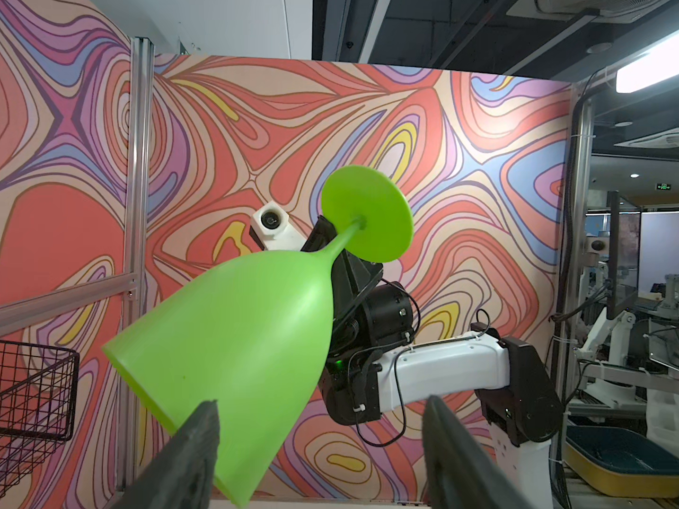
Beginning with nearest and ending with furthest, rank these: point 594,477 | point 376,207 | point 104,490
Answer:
1. point 376,207
2. point 104,490
3. point 594,477

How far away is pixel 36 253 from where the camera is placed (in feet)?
1.502

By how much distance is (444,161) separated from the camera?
759mm

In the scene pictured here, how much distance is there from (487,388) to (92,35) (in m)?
0.856

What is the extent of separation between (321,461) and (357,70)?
2.869 ft

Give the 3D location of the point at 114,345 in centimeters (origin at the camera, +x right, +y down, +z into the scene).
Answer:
(-8.5, 3.2, 11.3)

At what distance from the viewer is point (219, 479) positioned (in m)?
0.103

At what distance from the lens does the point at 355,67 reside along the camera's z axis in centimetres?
71.2

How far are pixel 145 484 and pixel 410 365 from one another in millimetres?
371

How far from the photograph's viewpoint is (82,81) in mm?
521

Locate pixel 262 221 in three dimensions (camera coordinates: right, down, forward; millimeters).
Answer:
(-83, -33, 330)

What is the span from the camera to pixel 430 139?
0.750 m

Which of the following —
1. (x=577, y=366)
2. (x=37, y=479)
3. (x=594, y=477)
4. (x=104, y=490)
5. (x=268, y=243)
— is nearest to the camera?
(x=268, y=243)

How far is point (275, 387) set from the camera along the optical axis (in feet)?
0.413

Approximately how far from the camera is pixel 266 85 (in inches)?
27.42

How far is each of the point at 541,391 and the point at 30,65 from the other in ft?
2.754

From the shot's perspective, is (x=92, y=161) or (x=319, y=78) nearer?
(x=92, y=161)

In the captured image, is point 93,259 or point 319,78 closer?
point 93,259

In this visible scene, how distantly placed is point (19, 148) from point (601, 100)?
1.112 meters

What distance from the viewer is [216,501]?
70.6 centimetres

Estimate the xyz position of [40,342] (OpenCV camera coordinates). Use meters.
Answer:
(-0.491, 0.135, 0.483)

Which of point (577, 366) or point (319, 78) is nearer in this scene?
point (319, 78)

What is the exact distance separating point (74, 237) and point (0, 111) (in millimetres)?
213
